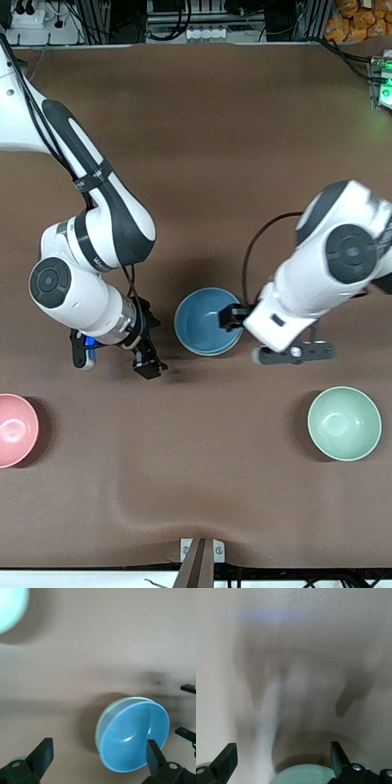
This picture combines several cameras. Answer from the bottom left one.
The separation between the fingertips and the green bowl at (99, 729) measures 86mm.
